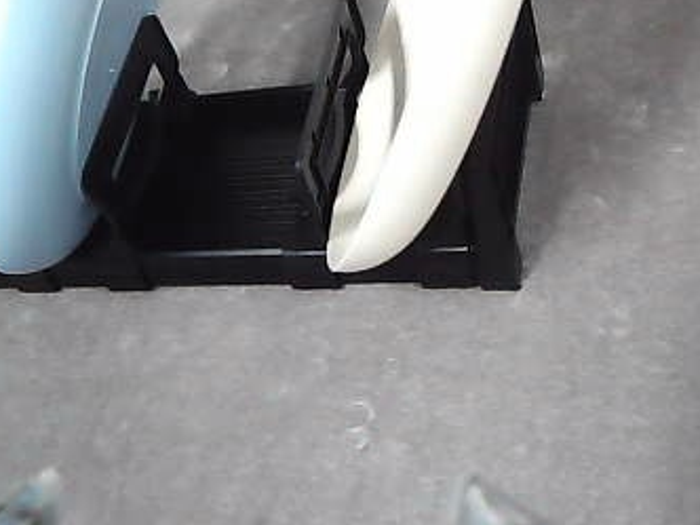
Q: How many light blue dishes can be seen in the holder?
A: There is one light blue dish in view.
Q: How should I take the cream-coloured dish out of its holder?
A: Grip it by its exposed rim and lift it straight up while keeping the black holder steady.
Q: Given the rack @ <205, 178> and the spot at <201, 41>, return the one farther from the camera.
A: The spot at <201, 41>
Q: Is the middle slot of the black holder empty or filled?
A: The middle slot is empty.
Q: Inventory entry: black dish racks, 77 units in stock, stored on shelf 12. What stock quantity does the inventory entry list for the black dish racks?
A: 77 units
